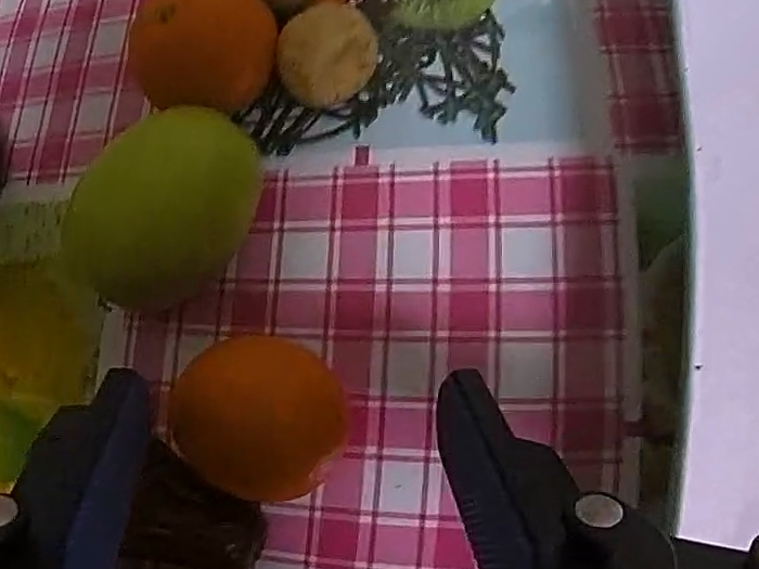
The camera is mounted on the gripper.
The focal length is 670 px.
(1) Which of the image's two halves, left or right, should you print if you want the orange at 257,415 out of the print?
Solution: Right
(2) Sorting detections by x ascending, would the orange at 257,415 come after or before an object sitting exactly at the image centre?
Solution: Before
